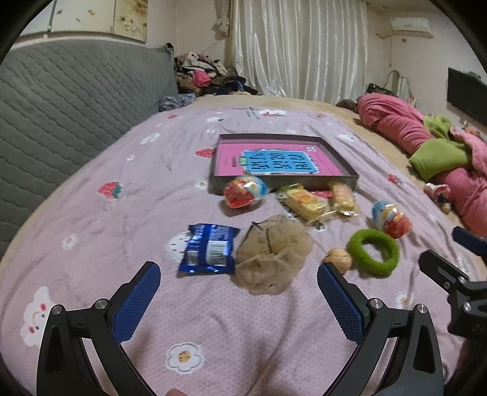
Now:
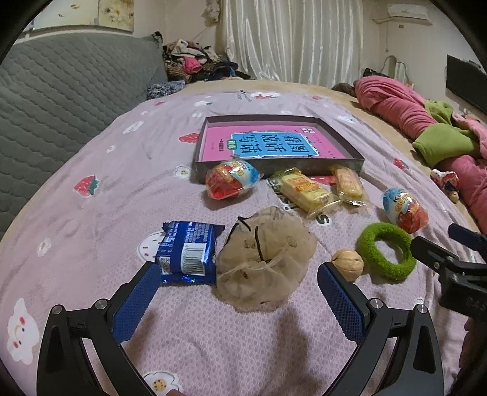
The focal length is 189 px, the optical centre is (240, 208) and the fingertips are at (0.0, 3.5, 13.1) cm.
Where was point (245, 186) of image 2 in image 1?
[256, 198]
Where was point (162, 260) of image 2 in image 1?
[191, 254]
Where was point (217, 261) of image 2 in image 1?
[235, 255]
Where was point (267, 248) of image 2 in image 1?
[275, 244]
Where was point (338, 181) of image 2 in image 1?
[333, 195]
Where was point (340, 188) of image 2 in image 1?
[335, 200]
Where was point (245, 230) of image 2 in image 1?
[258, 231]
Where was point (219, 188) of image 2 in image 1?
[236, 198]
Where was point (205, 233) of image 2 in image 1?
[226, 233]
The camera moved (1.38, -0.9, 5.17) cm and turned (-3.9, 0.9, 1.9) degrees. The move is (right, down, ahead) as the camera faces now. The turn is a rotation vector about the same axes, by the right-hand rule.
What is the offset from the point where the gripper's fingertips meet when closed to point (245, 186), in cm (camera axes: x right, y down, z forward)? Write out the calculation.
Match in image 1: (256, 198)
Lens distortion: small
Without the rotation = (256, 198) rotated by (3.9, -0.9, -1.9) degrees = (253, 185)
Shift in x = 253 - 245 = 8 px, too small to triangulate
Depth by eye: about 24.3 cm
Right of the camera = (x - centre x) * depth / focal length = (245 - 240) * 24.3 / 189 = 0.6 cm
Down from the camera = (y - centre y) * depth / focal length = (186 - 208) * 24.3 / 189 = -2.8 cm
From the fingertips = (right, down, depth) - fingertips = (0.6, -2.8, 24.3) - (0.0, 3.5, 13.1) = (0.6, -6.3, 11.2) cm
Between the fingers? no
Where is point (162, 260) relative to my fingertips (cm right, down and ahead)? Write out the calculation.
Match in image 1: (191, 254)
Lens distortion: too large to triangulate
Depth by eye: about 16.2 cm
Right of the camera: about -7.3 cm
Down from the camera: about 4.9 cm
From the fingertips = (right, down, depth) - fingertips = (-7.3, 4.9, 16.2) - (0.0, 3.5, 13.1) = (-7.3, 1.4, 3.1) cm
Between the fingers? no
